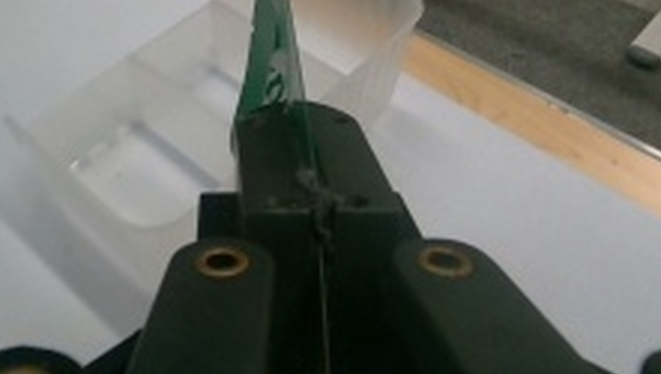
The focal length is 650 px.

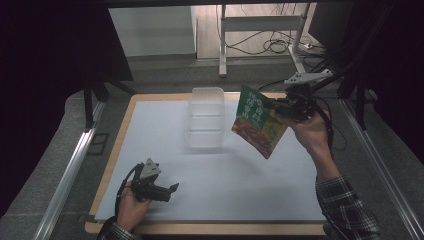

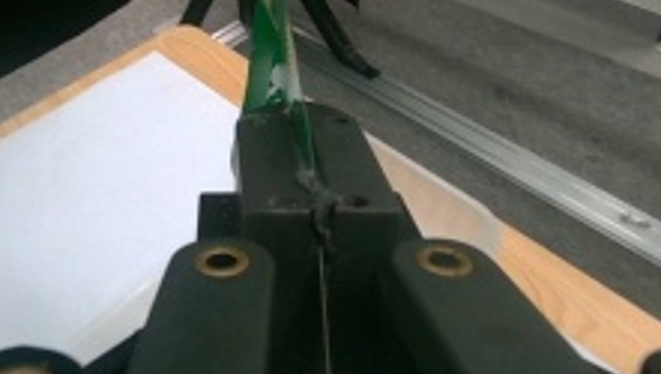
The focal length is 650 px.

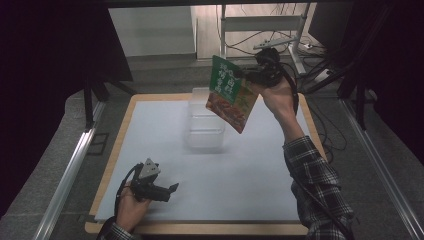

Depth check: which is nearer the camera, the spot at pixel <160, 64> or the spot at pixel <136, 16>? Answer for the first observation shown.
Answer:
spot at pixel <160, 64>
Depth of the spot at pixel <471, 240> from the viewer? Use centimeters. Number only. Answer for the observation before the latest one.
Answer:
38.7
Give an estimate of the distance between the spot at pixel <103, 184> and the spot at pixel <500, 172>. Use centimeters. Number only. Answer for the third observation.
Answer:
103.5
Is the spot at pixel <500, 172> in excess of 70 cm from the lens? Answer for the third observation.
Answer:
yes
